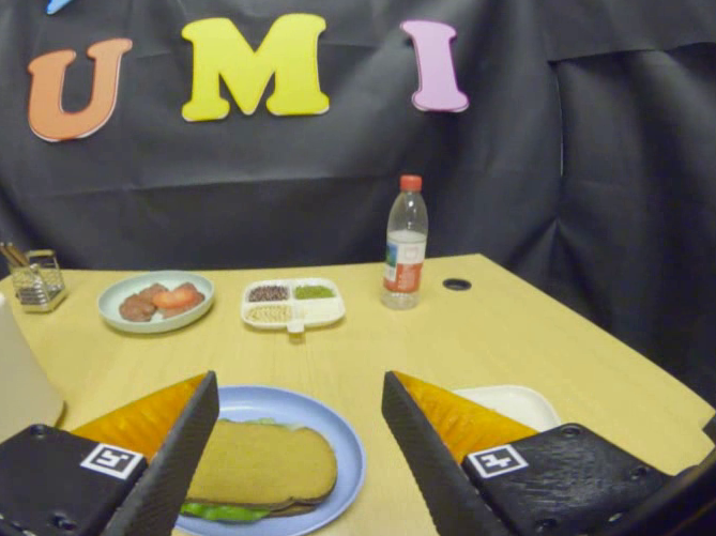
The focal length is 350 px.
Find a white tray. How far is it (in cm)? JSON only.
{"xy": [306, 312], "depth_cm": 49.8}
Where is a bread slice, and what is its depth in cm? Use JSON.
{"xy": [268, 478], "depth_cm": 14.9}
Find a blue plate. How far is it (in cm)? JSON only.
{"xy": [248, 403], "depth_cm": 29.5}
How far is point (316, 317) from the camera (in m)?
0.486
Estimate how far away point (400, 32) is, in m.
0.738
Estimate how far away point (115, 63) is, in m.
0.666
